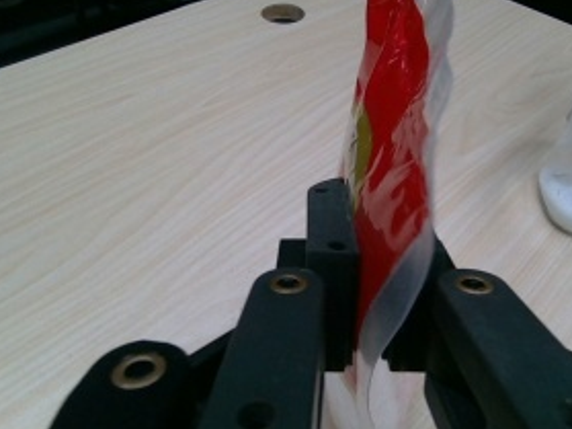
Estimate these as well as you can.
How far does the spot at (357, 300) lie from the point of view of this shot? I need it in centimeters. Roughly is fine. I'd estimate 9 centimeters.
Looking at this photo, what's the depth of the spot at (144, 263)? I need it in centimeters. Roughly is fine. I'd say 29 centimeters.
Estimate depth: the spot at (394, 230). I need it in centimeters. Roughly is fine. 8 centimeters.
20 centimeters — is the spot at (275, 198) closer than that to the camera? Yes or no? No
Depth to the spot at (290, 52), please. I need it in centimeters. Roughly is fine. About 45 centimeters from the camera.
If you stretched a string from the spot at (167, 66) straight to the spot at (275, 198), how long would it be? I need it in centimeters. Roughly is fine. The distance is about 20 centimeters.
